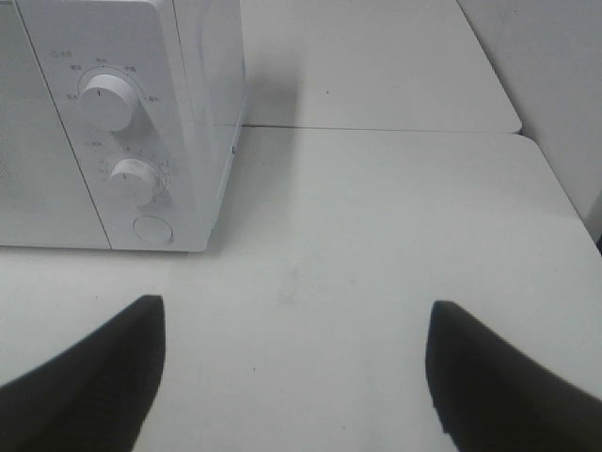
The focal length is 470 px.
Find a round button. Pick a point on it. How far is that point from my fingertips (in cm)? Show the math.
Where the fingertips would meet: at (302, 331), depth ≈ 12.0 cm
Round button: at (109, 101), depth ≈ 33.1 cm
Ahead = object depth - fingertip depth = 33.1 - 12.0 = 21.1 cm
Right of the fingertips ≈ -13.4 cm
Down from the fingertips ≈ -10.6 cm
Straight-line distance = √(ahead² + right² + down²) = √(21.1² + (-13.4)² + (-10.6)²) = 27.2 cm
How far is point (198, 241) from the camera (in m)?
0.448
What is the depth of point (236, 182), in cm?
55.6
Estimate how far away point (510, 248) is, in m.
0.481
